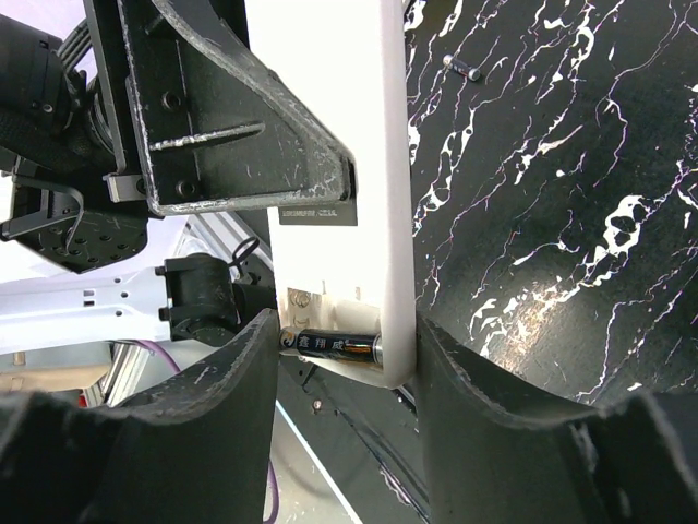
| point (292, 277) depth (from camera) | 14.5 centimeters |
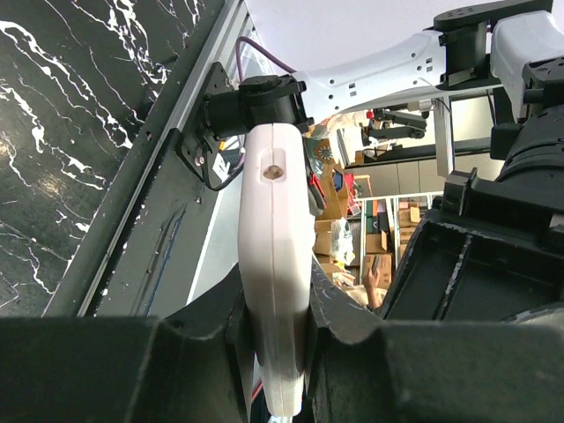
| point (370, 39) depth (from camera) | 70.0 centimeters |
